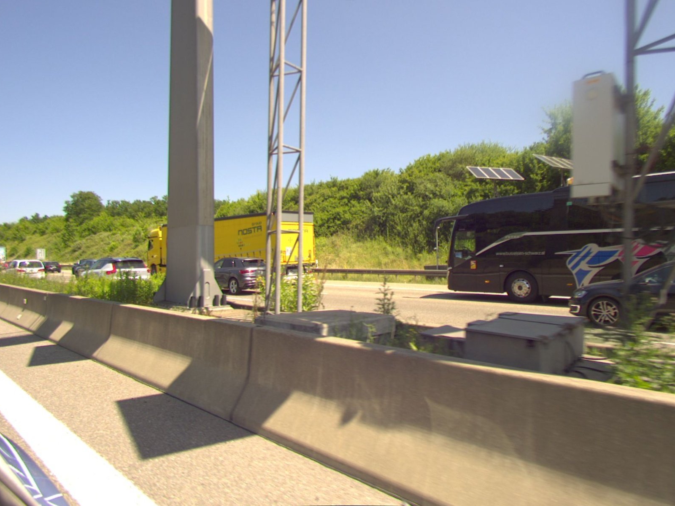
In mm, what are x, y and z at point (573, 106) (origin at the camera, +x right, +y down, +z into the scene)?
(1594, -962, 2772)

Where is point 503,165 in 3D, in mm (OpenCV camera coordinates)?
(11460, -5864, 28635)

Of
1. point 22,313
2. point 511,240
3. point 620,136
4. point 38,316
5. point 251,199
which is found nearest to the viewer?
point 620,136

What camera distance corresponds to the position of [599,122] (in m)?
2.63

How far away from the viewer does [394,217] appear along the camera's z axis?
108 feet

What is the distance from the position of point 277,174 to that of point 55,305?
596 centimetres

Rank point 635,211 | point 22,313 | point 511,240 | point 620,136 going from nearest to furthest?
point 620,136
point 635,211
point 22,313
point 511,240

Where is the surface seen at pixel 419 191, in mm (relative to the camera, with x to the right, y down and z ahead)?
(6380, -4613, 32348)

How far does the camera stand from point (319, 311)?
1224cm

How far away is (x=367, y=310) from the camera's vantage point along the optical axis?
40.2ft

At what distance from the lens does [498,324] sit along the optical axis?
9.33m

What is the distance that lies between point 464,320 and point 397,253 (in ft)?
65.1

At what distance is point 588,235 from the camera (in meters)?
12.0

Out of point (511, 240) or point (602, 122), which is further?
point (511, 240)

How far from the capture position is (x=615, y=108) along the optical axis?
253cm

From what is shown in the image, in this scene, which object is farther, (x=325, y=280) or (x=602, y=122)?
(x=325, y=280)

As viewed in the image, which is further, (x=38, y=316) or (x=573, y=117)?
(x=38, y=316)

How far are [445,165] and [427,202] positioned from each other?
12.3ft

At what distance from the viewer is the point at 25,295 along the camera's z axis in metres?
9.86

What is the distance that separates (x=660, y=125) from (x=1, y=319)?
43.1 ft

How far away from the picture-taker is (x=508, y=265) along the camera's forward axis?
1352 cm

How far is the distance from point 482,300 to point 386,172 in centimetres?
2228

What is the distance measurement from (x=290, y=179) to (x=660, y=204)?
12.7 feet
